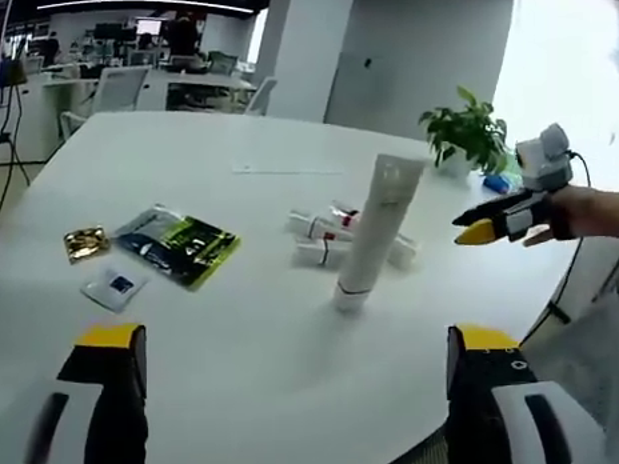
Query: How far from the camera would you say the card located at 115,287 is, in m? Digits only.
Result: 0.258
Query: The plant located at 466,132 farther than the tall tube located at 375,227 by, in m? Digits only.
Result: 0.625
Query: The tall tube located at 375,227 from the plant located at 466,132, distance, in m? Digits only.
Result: 0.890
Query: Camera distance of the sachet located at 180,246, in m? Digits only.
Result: 0.345
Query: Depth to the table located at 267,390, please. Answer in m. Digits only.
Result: 0.223
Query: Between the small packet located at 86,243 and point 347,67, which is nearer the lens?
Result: small packet located at 86,243
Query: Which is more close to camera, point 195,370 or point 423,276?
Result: point 195,370
